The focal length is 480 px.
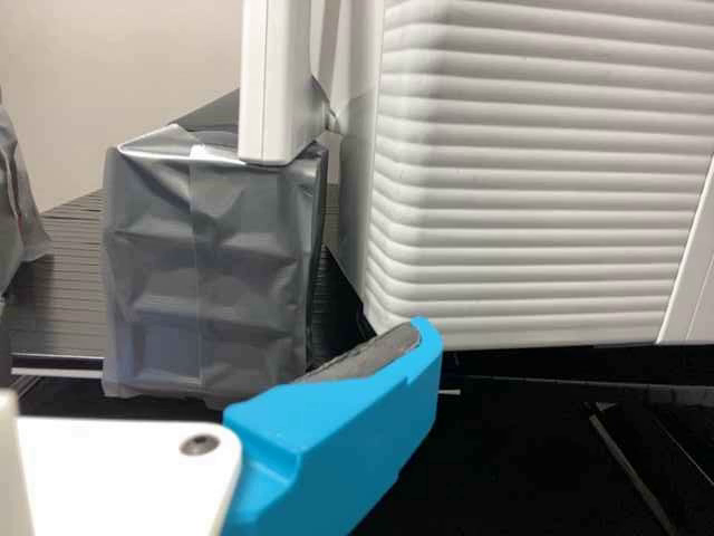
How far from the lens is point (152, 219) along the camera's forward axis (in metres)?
0.199

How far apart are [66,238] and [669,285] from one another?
45.1cm

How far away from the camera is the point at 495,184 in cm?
18.0

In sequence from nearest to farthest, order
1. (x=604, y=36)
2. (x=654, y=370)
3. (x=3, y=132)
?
1. (x=604, y=36)
2. (x=654, y=370)
3. (x=3, y=132)

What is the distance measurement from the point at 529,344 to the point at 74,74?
0.905m

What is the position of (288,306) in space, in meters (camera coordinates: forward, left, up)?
(0.213, 0.030, -0.017)

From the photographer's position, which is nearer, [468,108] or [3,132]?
[468,108]

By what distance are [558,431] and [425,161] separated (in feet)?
1.068

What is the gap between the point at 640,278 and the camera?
19.9 centimetres

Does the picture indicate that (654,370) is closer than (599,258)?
No

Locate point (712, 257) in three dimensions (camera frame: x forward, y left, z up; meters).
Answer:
(0.199, -0.144, 0.005)

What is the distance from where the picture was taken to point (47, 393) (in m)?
0.265

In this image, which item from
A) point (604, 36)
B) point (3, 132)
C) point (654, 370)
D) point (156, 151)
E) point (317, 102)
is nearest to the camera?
point (604, 36)

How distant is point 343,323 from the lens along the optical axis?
28.9cm

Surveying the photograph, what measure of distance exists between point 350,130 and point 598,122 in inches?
4.59

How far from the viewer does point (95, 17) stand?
79.6 cm

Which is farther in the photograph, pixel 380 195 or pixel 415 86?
pixel 380 195

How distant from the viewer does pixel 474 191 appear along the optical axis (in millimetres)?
180

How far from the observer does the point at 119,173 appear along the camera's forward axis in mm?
193

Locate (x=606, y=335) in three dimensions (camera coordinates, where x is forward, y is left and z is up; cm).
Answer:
(20.7, -10.5, -2.8)

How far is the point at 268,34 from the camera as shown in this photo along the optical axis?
0.582ft

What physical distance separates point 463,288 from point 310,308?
7.4 centimetres

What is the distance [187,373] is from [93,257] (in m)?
0.223
